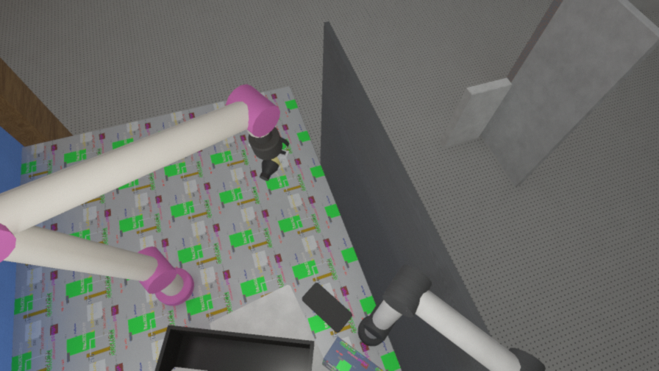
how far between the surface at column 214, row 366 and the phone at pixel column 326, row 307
36.3 cm
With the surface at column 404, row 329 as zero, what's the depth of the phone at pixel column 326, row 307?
-34.5 cm
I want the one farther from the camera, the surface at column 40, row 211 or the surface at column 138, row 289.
The surface at column 138, row 289
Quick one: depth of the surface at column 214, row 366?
107.8 cm
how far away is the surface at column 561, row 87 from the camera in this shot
179.5 cm
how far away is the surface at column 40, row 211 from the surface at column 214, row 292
66.9 cm
